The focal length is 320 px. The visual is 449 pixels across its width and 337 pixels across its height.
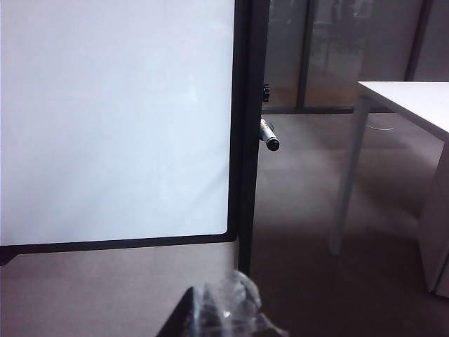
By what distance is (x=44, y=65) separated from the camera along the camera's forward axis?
1.207ft

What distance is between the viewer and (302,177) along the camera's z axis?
2.110 m

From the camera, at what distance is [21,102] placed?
15.06 inches

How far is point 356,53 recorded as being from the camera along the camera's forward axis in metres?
3.048

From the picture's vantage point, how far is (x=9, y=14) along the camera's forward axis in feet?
1.116

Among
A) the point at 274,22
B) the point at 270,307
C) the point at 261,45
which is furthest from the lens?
the point at 274,22

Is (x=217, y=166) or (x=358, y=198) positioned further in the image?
(x=358, y=198)

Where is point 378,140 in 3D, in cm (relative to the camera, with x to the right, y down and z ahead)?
(128.2, -23.4, 273.9)

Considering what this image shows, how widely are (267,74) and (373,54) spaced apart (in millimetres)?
1017

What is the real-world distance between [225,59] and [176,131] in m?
0.110

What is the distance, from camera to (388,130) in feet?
9.745

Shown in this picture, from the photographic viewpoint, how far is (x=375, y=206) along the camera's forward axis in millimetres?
1832

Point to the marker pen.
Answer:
(270,135)

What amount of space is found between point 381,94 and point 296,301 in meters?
0.824

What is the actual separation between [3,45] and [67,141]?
125 mm

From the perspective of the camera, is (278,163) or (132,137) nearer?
(132,137)

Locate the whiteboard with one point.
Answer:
(112,119)

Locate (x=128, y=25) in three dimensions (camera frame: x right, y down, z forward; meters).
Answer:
(-0.112, -0.160, 0.360)

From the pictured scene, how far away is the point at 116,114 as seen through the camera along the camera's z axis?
404mm
